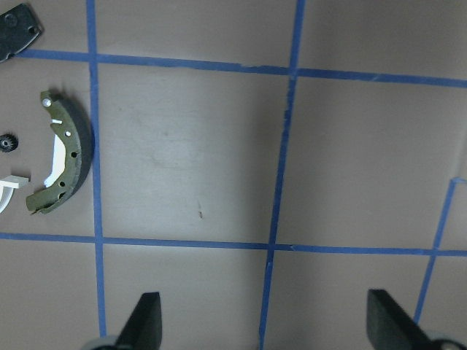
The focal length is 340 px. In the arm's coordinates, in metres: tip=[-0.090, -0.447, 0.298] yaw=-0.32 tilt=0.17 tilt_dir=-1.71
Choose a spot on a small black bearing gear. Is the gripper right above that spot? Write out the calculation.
Small black bearing gear: pixel (9, 141)
Going straight down, the gripper lands at: (237, 158)
Error right in the picture ≈ -0.291 m
Error up in the picture ≈ 0.029 m
Picture right, in the arm's axes = (cos(yaw), sin(yaw)) = (cos(-0.32), sin(-0.32)) = (0.949, -0.315)
Picture up, in the arm's axes = (-sin(yaw), cos(yaw)) = (0.315, 0.949)
Move = error right * picture right + error up * picture up = -0.291 * (0.949, -0.315) + 0.029 * (0.315, 0.949) = (-0.267, 0.119) m
Target = tip + move = (-0.090, -0.447) + (-0.267, 0.119) = (-0.357, -0.328) m
Distance to move = sqrt((-0.267)^2 + 0.119^2) = 0.292 m
Lined up (within 0.02 m)? 0.292 >= 0.02, so no
